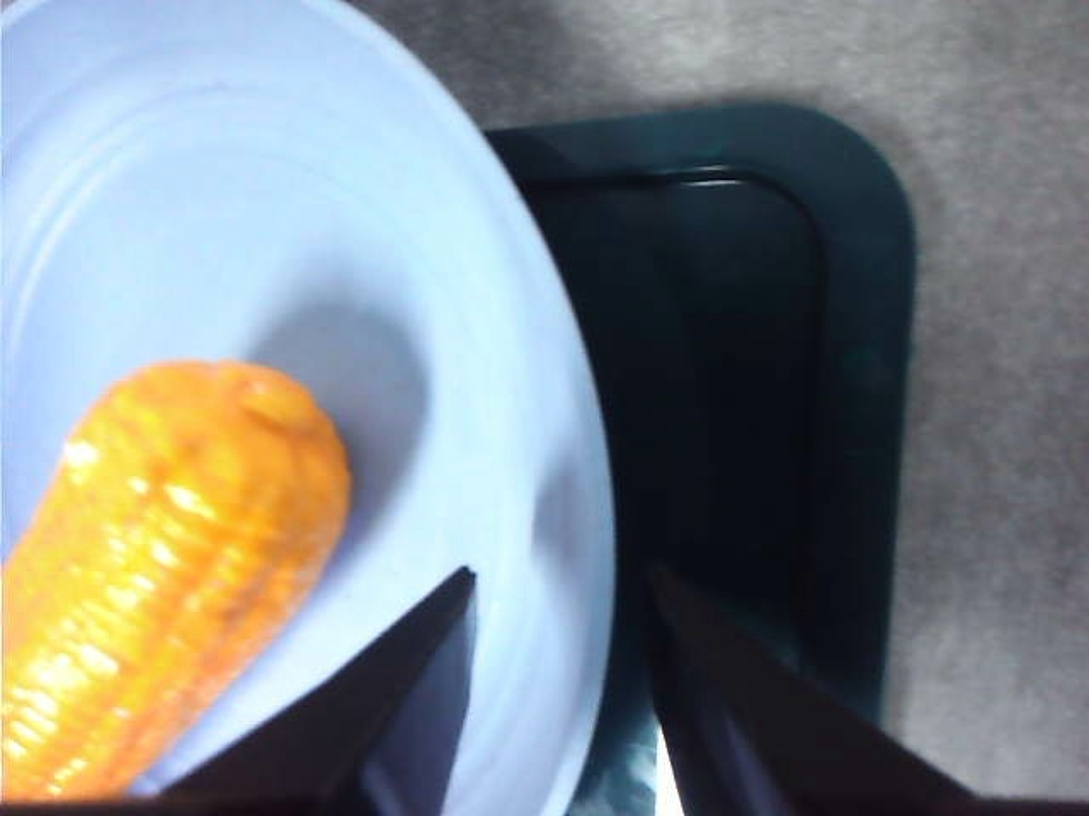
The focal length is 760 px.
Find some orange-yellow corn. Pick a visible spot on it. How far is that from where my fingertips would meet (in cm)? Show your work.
Where the fingertips would meet: at (564, 589), depth: about 12.3 cm
Orange-yellow corn: at (155, 563), depth: about 12.6 cm
Ahead = object depth - fingertip depth = 12.6 - 12.3 = 0.3 cm
Right of the fingertips: about -6.7 cm
Down from the fingertips: about -0.4 cm
Distance = sqrt(ahead^2 + right^2 + down^2) = sqrt(0.3^2 + (-6.7)^2 + (-0.4)^2) = 6.7 cm
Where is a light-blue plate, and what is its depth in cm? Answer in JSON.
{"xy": [257, 204], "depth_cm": 16.6}
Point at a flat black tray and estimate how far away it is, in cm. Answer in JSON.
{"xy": [749, 391], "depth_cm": 12.9}
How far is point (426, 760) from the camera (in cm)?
9.2
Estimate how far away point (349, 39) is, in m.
0.13
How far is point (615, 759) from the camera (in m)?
0.14
